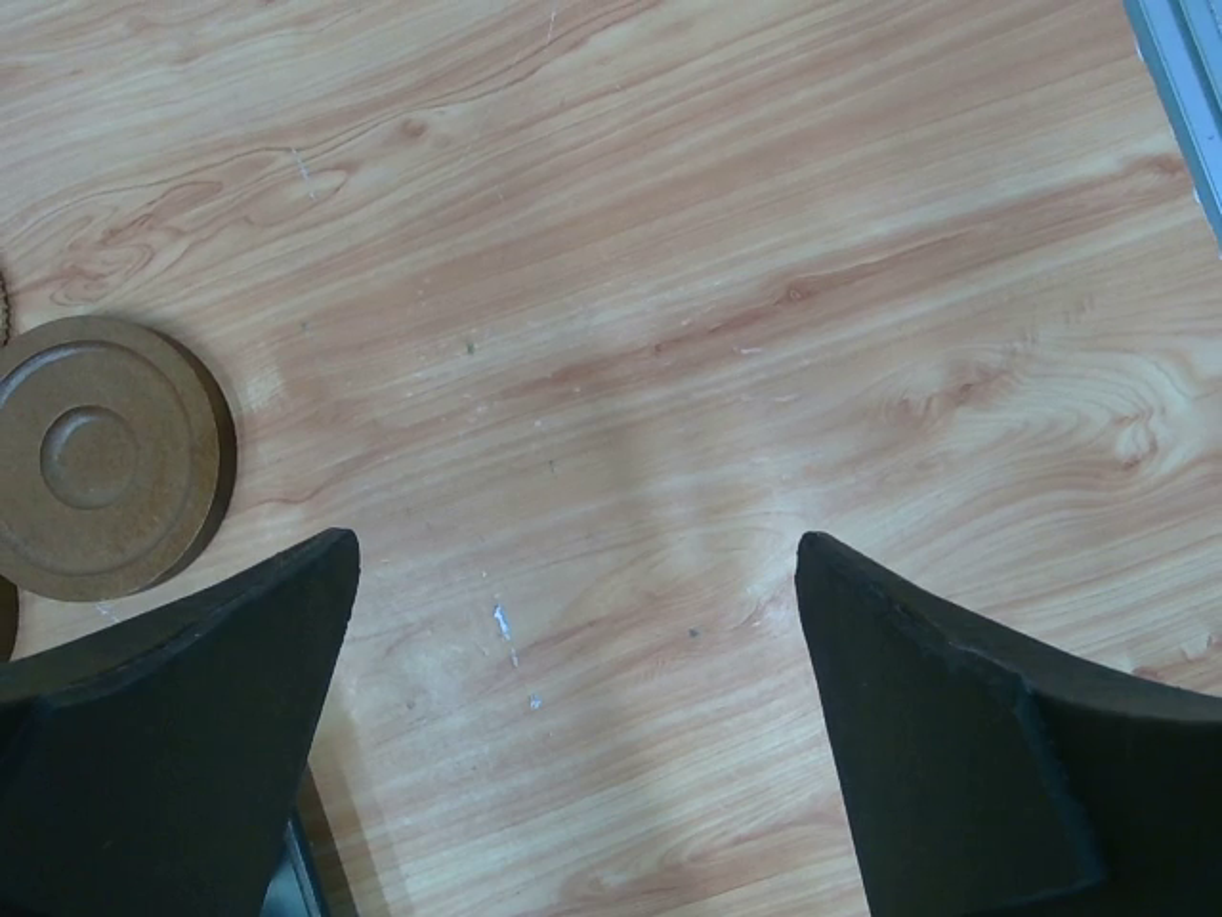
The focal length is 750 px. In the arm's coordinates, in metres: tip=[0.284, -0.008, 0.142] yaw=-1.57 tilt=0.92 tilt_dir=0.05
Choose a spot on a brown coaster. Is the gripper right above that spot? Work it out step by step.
Brown coaster: pixel (117, 425)
Where the gripper would land: (611, 525)
Gap right in the picture: about -0.193 m
Gap up in the picture: about 0.038 m
Picture right, in the arm's axes = (cos(yaw), sin(yaw)) = (cos(-1.57), sin(-1.57)) = (0.001, -1.000)
Picture up, in the arm's axes = (-sin(yaw), cos(yaw)) = (1.000, 0.001)
Move = gap right * picture right + gap up * picture up = -0.193 * (0.001, -1.000) + 0.038 * (1.000, 0.001) = (0.038, 0.193) m
Target = tip + move = (0.284, -0.008) + (0.038, 0.193) = (0.322, 0.185) m
Distance to move = sqrt(0.038^2 + 0.193^2) = 0.197 m
Lined up (within 0.02 m)? 0.197 >= 0.02, so no
